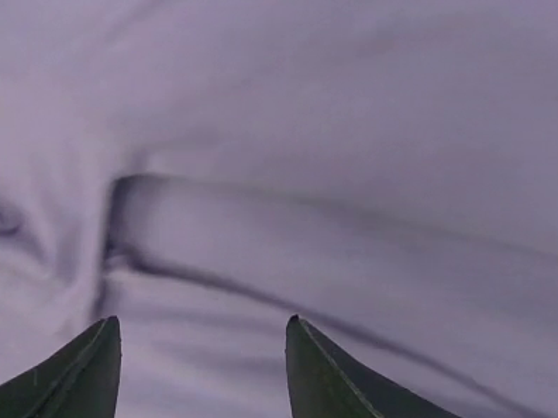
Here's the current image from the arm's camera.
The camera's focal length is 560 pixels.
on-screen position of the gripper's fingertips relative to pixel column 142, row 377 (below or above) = above
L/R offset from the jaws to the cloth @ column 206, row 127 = right by 0.1 centimeters
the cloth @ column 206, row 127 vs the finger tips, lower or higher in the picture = higher
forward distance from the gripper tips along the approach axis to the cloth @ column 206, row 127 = 8.9 centimeters
